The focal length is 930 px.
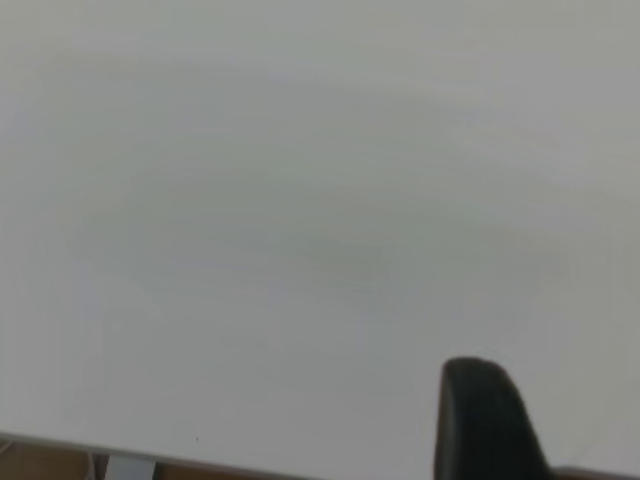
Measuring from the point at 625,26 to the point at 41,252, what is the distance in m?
0.371

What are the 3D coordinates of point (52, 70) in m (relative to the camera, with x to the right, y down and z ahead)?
(-0.158, -0.100, 0.544)

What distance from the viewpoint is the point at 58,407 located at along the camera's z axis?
1.511ft

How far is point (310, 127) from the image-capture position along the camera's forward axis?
53.7 cm

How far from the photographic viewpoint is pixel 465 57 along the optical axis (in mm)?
564

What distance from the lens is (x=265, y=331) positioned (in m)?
0.484

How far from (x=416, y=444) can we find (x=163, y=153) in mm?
439

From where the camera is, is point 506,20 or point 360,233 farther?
point 506,20

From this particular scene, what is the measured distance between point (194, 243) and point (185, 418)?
0.313 ft

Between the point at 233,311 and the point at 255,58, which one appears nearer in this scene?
the point at 233,311

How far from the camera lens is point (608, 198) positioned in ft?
1.731

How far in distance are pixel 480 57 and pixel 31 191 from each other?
275mm

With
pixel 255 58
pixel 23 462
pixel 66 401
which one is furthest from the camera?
pixel 23 462

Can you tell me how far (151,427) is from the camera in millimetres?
459

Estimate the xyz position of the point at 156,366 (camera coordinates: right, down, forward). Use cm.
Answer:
(-8.3, 6.4, 47.2)

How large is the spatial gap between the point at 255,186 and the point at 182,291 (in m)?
0.074

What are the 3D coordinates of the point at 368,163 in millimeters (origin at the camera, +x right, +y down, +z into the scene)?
(27, -43, 529)

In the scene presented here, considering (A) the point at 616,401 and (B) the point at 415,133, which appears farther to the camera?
(B) the point at 415,133

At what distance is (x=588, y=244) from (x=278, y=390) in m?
0.187

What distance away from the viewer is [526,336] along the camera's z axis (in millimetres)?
490

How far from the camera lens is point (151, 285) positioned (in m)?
0.490

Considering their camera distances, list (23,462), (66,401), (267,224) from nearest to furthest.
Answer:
1. (66,401)
2. (267,224)
3. (23,462)

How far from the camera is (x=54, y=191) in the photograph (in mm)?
511
